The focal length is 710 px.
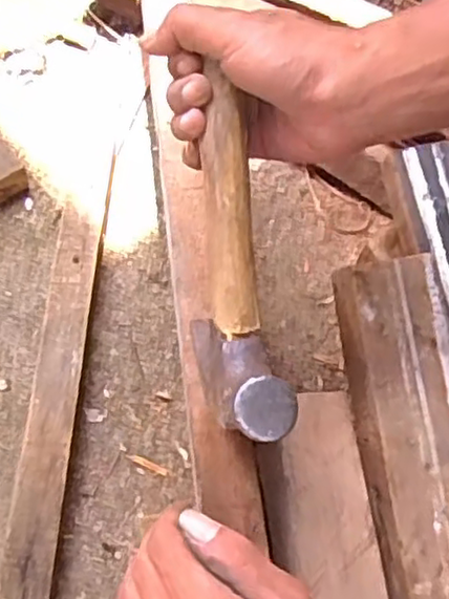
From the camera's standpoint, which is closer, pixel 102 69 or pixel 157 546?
pixel 157 546

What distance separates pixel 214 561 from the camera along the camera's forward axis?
0.34 meters

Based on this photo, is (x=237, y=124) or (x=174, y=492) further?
(x=174, y=492)

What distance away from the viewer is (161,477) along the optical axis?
0.51 m

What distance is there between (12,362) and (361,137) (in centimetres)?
31.8

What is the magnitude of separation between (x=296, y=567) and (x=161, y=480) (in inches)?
4.68

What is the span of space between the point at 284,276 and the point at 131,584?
0.29 meters

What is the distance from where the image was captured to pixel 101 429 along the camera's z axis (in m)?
0.52

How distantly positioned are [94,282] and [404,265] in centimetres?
24.2

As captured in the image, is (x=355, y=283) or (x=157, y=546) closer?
(x=157, y=546)

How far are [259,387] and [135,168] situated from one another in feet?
1.09

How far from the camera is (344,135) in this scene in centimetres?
35.1

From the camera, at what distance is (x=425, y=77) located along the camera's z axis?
1.064 ft

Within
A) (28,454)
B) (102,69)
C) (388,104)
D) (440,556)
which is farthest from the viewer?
(102,69)

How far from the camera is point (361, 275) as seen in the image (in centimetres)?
44.8

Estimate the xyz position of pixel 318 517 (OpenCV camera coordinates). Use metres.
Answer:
(0.056, 0.132, 0.446)

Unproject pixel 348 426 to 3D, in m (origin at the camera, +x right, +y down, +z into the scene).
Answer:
(0.080, 0.082, 0.473)

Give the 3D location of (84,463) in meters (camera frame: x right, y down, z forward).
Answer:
(-0.100, 0.117, 0.505)

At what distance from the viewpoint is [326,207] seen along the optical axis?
62.2cm

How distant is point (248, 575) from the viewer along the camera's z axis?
33.5cm

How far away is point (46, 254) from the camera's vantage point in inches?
22.67

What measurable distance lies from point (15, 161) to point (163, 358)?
210 mm

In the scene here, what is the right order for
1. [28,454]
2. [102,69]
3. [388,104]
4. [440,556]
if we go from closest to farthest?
[388,104] → [440,556] → [28,454] → [102,69]
